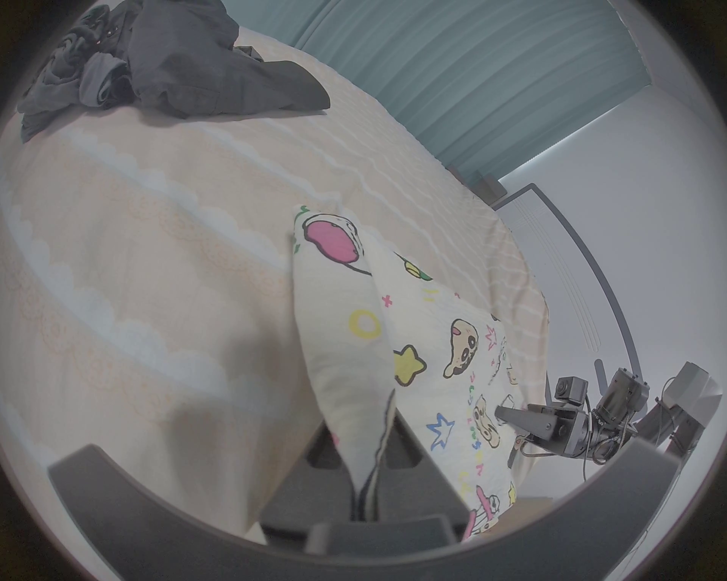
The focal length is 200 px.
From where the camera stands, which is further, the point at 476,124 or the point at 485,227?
the point at 476,124

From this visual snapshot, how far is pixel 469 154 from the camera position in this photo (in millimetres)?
1233

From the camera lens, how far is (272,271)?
4.13 inches

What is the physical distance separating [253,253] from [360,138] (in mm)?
325

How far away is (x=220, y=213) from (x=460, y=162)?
178.8 cm

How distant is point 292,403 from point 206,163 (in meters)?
0.162

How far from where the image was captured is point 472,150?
3.923 feet

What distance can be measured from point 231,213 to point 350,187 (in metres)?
0.133

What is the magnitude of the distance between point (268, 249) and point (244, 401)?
8.2 cm

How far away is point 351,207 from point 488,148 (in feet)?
5.633

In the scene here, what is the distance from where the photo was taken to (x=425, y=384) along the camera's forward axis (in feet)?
0.330

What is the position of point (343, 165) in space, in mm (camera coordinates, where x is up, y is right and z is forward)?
(150, -24, 208)

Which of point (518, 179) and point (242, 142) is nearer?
point (242, 142)

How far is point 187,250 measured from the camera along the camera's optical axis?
78 mm

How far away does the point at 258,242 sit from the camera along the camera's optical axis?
0.105 m

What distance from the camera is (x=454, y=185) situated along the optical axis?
0.832 metres

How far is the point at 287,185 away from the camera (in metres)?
0.139

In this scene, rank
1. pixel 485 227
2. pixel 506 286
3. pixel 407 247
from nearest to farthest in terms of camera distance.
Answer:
pixel 407 247 < pixel 506 286 < pixel 485 227

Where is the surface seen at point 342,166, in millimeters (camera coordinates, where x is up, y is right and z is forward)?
(146, -25, 206)

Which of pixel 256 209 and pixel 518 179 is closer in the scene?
pixel 256 209

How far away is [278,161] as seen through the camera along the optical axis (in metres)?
0.144

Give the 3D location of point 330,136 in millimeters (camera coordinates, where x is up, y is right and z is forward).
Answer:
(215, -46, 228)

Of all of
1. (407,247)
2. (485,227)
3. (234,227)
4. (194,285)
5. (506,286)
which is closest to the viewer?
(194,285)
